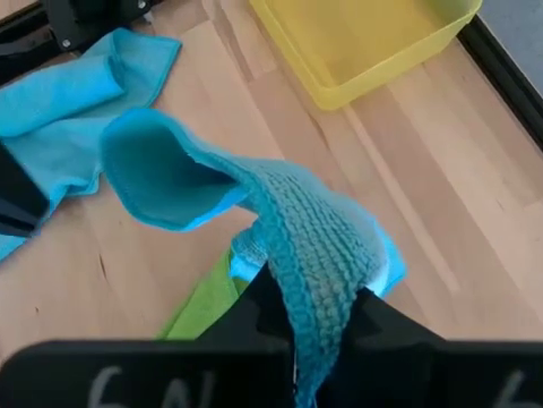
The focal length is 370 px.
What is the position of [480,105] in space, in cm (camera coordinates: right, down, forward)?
(23.1, -10.8, 40.8)

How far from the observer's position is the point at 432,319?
1.201ft

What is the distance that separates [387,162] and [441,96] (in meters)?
0.10

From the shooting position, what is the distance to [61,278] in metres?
0.42

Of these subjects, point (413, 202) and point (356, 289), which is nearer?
point (356, 289)

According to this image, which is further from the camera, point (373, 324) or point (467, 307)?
point (467, 307)

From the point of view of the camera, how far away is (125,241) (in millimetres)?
417

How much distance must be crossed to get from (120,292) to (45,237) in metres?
0.12

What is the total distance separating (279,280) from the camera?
81mm

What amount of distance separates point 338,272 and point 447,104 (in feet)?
1.30

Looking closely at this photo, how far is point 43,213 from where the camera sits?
0.441ft

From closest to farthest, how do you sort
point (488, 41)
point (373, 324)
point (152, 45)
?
point (373, 324), point (488, 41), point (152, 45)

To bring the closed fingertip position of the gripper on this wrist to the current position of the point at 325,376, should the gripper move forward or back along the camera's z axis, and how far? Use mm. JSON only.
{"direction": "back", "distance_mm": 33}

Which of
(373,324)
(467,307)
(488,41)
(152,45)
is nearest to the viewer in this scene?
(373,324)

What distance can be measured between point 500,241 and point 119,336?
16.22 inches

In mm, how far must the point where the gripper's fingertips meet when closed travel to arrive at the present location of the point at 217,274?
282

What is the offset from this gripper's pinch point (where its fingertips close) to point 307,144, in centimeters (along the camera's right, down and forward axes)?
(3.2, -8.6, 31.0)

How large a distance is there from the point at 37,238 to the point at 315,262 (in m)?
0.45

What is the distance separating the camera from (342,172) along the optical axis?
40.8cm

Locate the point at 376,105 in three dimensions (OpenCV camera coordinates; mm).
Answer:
(119, -112, 421)

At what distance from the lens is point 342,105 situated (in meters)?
0.42

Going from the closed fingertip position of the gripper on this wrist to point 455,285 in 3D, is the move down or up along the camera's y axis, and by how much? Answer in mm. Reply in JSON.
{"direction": "down", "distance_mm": 63}

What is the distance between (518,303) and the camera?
1.186ft

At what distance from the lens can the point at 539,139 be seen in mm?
390

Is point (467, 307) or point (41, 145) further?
point (41, 145)

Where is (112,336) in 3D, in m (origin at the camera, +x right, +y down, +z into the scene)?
(-0.174, 0.144, 0.396)

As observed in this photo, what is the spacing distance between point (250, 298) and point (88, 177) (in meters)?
0.41
